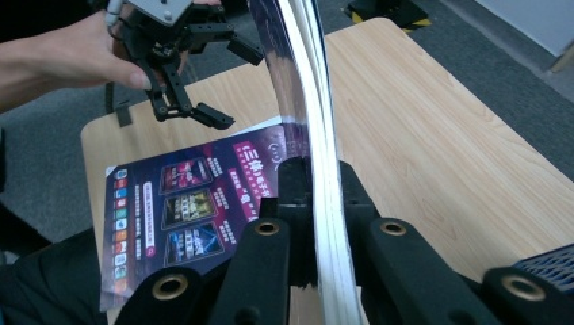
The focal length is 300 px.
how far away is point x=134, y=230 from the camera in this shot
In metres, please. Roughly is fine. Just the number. 0.36
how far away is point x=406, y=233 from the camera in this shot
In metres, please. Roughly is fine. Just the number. 0.07
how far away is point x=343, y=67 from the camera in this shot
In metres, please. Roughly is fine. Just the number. 0.52
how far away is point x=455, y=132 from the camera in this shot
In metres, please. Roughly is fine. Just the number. 0.44
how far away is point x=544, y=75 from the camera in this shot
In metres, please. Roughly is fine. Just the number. 1.27
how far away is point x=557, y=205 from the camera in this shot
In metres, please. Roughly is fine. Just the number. 0.37
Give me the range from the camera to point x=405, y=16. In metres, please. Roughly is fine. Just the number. 1.51
